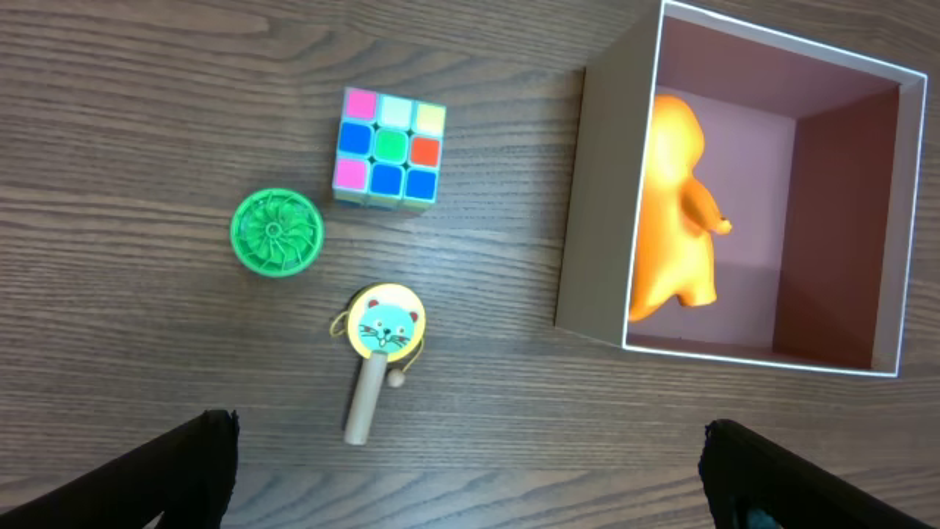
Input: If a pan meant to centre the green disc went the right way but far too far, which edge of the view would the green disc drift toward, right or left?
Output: Right
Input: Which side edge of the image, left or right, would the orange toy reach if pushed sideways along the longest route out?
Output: Left
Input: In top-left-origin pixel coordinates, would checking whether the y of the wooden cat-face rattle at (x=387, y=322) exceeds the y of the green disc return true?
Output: Yes
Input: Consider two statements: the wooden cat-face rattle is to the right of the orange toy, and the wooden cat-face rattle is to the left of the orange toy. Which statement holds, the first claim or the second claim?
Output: The second claim
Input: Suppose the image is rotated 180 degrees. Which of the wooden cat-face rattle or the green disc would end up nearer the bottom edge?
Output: The green disc
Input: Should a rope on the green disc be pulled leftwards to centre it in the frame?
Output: No
